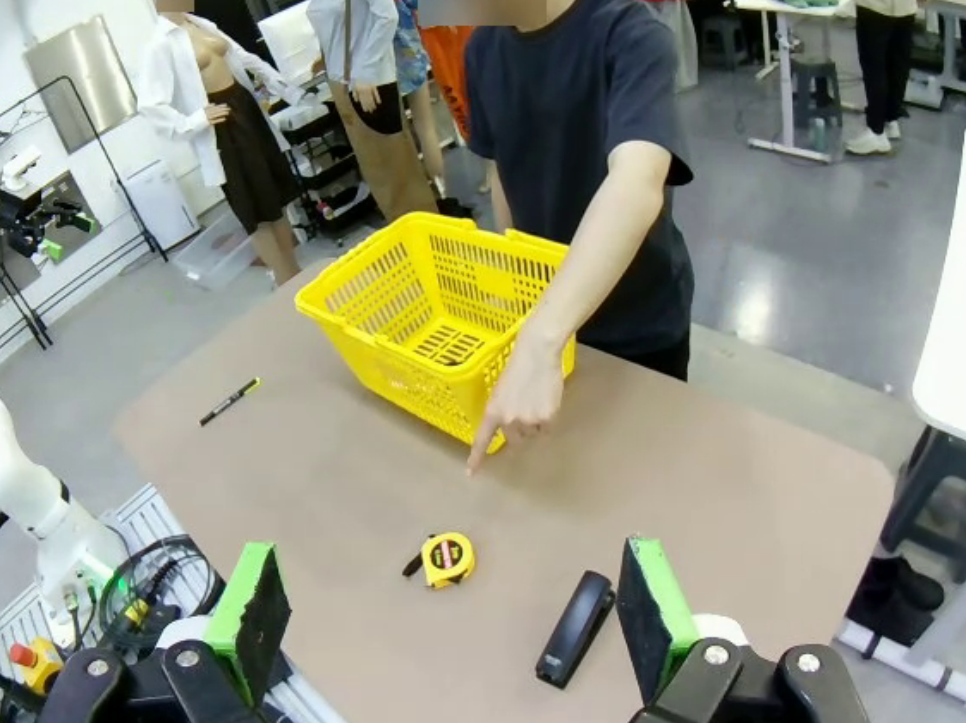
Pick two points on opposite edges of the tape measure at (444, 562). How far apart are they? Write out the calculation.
True span ≈ 6.6 cm
Opposite edges: (428, 583), (463, 538)
Span in the image = sqrt((463 - 428)^2 + (583 - 538)^2) = 57 px
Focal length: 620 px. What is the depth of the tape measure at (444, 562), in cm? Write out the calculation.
Depth = focal length * true span / span in the image = 620 * 6.6 / 57 = 71.8 cm
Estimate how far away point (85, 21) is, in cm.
329.3
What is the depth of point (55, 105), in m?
3.38
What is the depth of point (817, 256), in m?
2.30
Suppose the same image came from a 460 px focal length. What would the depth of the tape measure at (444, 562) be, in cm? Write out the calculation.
Depth = focal length * true span / span in the image = 460 * 6.6 / 57 = 53.3 cm
